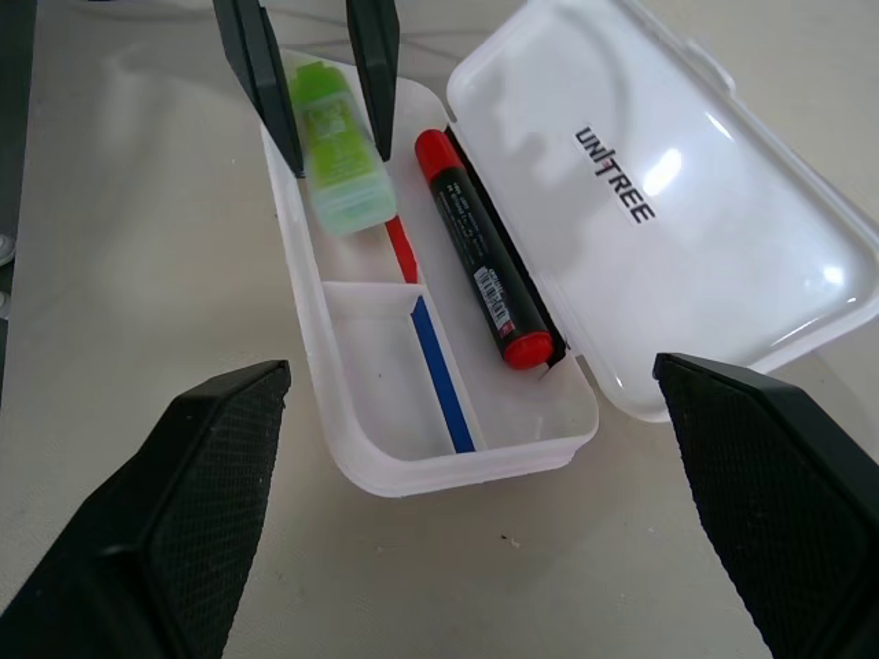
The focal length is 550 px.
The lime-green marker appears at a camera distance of 7.0 inches.
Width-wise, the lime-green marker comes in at 0.9 inches.
